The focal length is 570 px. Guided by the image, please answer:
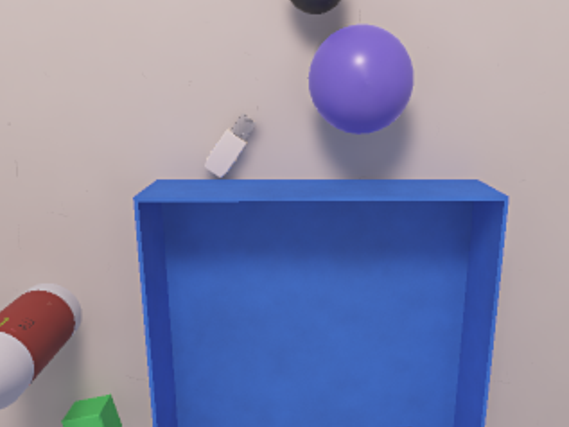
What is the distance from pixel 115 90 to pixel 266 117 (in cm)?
10.5

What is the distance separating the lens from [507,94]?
39.7cm

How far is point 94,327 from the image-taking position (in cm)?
44.3

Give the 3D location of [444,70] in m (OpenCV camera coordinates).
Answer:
(0.111, -0.098, 0.395)

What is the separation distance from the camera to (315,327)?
436mm

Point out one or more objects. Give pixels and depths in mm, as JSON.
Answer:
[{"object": "bin", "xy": [311, 368], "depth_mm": 445}, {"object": "plug", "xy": [230, 146], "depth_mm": 397}, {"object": "block", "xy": [90, 422], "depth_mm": 428}, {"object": "ball", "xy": [361, 79], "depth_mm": 332}]

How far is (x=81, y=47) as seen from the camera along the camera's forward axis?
0.396 m

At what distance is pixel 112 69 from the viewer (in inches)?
15.70

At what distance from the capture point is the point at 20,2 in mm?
390

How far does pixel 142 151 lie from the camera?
0.411 meters

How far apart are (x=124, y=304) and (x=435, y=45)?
0.295m

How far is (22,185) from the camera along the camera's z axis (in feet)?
1.372

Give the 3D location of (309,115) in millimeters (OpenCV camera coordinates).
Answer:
(18, -68, 403)
